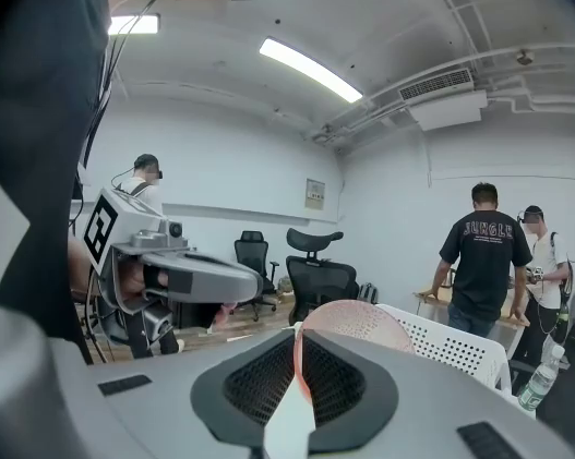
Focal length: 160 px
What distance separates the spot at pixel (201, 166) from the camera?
~2.29 m
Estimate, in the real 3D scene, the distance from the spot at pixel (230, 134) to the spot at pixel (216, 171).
~0.67 m
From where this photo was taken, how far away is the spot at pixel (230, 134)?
~2.46 m
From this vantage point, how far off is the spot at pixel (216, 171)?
~2.40 m
